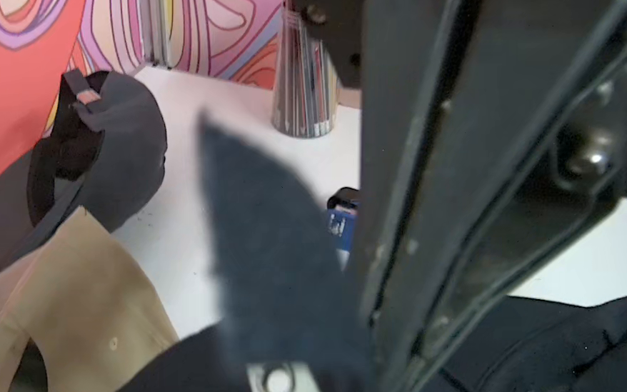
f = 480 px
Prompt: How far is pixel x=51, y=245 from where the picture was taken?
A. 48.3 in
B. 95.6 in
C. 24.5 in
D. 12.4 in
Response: D.

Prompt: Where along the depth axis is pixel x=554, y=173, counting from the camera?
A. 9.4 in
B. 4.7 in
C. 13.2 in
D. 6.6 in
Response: B.

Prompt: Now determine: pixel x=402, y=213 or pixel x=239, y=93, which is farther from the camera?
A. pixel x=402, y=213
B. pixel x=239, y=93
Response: B.

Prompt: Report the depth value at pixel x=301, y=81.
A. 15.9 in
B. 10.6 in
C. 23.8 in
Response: C.

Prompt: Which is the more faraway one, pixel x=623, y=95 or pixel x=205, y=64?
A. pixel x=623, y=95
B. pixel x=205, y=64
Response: B.

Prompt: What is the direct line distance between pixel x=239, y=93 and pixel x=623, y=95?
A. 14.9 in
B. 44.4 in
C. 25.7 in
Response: C.

